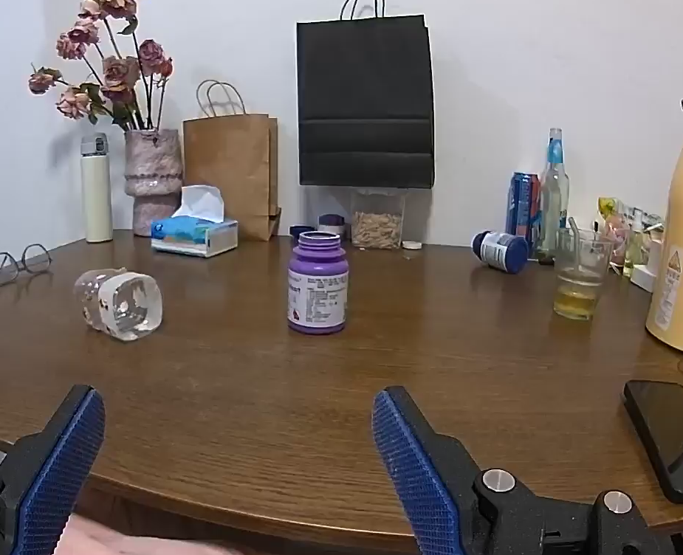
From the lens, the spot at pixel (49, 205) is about 106.0 centimetres away.
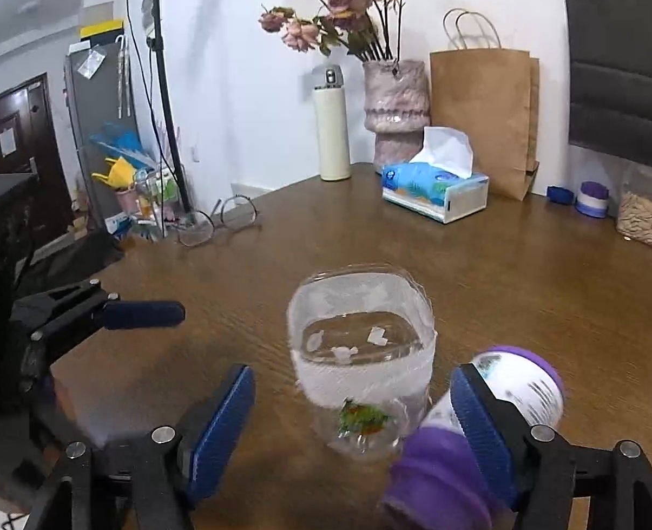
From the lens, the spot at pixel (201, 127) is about 141.9 centimetres away.
